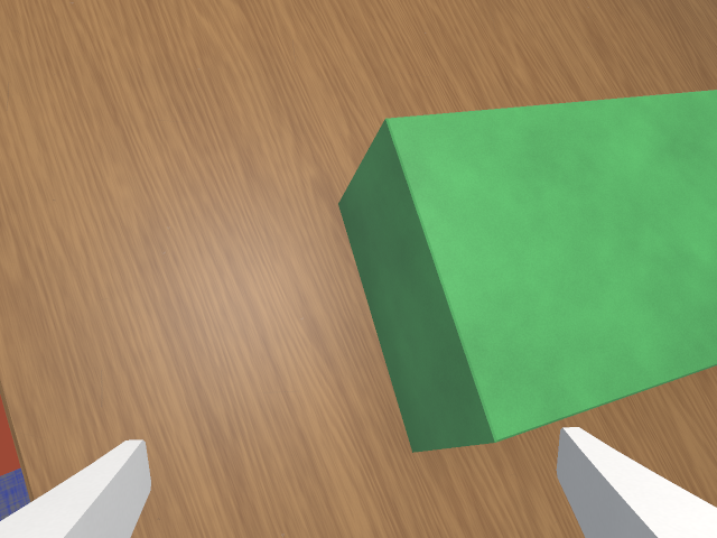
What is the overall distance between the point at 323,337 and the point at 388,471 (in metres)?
0.078

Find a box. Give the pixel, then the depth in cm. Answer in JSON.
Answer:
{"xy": [574, 257], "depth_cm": 26.0}

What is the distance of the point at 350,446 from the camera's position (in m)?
0.291

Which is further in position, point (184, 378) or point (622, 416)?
point (622, 416)

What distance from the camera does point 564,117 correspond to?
0.290 meters

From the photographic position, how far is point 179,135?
0.325m

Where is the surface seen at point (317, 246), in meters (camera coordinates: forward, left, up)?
(0.325, 0.024, 0.013)

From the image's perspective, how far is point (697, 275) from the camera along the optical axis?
0.912 ft

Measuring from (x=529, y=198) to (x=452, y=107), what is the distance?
0.495 ft

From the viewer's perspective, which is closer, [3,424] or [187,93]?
[187,93]

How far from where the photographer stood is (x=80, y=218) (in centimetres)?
29.3

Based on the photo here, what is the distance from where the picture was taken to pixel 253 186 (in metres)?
0.327

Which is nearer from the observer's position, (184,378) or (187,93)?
(184,378)

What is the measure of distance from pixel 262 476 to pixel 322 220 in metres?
0.146

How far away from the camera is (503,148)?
0.271 metres

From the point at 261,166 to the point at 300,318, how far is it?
0.314 feet

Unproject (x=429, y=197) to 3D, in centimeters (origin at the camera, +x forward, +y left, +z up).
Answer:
(24.8, -3.2, 3.2)

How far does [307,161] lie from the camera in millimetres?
343
